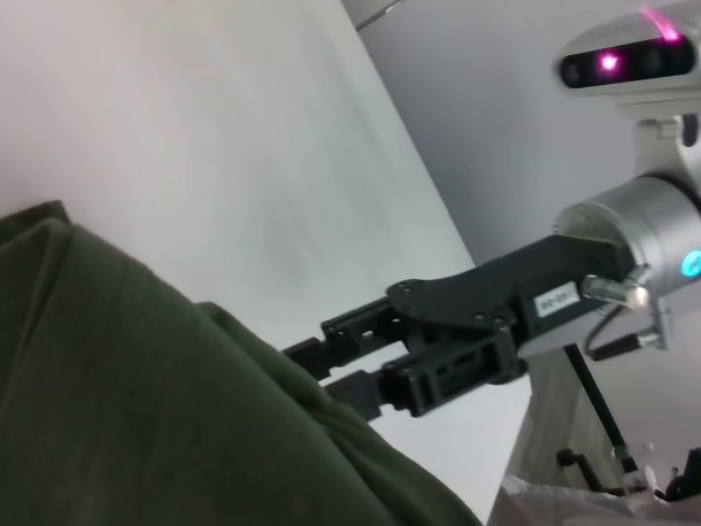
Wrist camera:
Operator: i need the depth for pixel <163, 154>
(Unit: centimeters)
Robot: 39.0 centimeters
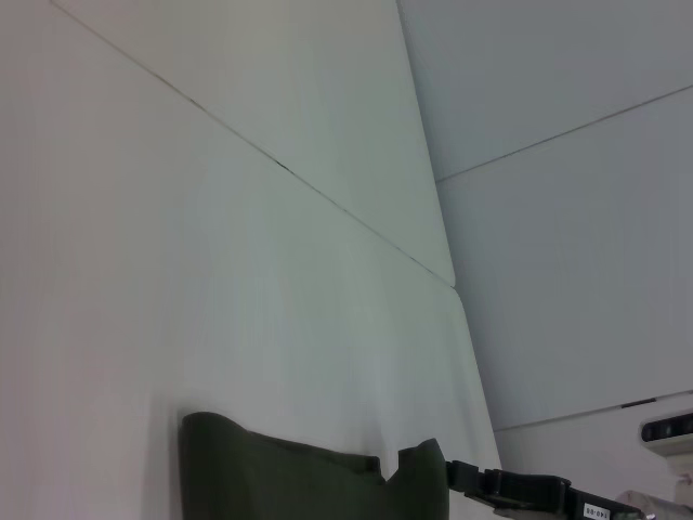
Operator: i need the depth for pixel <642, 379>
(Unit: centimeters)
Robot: 81.8 centimeters
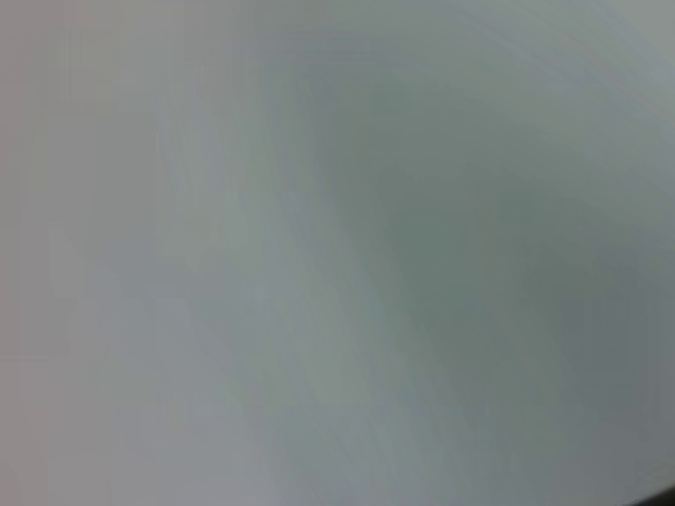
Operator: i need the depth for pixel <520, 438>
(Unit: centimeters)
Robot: 24.3 centimeters
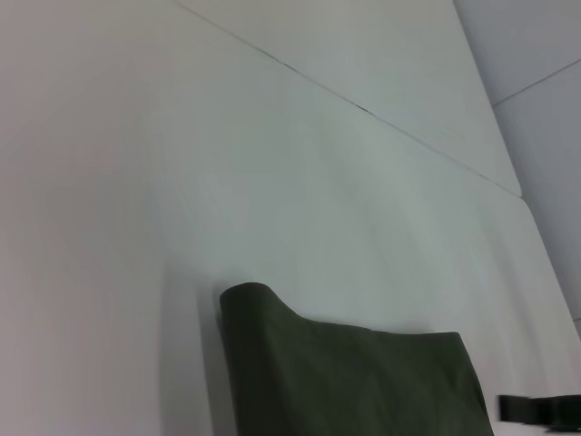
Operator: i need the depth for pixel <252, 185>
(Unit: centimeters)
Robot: 36.0 centimeters
